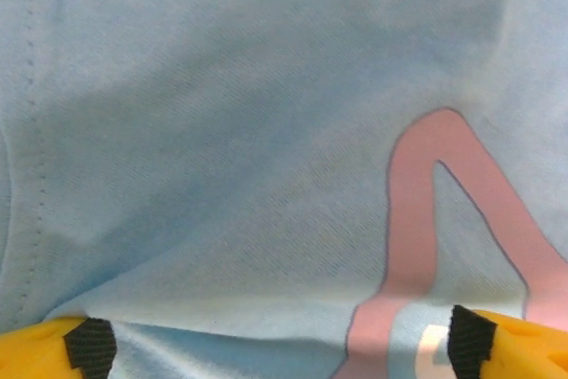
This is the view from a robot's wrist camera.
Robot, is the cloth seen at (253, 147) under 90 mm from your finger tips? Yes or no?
yes

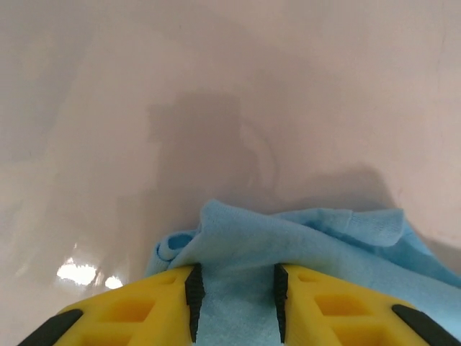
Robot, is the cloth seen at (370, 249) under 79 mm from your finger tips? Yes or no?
yes

